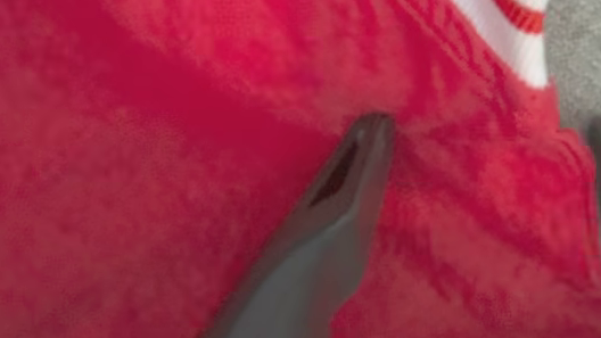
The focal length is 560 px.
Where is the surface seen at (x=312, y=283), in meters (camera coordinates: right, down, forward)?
(0.002, 0.015, 0.080)

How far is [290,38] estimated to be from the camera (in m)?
0.096

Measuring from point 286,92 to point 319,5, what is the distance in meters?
0.016

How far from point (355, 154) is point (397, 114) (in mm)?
11

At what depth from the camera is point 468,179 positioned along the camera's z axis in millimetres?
93

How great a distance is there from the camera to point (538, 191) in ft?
0.293

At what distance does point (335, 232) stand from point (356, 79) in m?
0.027

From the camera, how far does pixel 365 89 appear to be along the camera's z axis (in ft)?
0.314

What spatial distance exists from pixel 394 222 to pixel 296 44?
0.114ft

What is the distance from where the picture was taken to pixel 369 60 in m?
0.094

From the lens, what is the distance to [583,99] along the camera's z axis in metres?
0.085

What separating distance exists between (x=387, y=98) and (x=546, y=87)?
0.027m

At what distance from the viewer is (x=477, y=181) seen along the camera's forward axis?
0.093 meters

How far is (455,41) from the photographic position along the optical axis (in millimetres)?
87

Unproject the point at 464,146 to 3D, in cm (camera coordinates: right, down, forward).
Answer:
(2.7, -0.3, 9.3)

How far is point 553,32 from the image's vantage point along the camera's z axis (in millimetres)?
82

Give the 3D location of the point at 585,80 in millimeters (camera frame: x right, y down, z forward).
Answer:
(46, -14, 83)
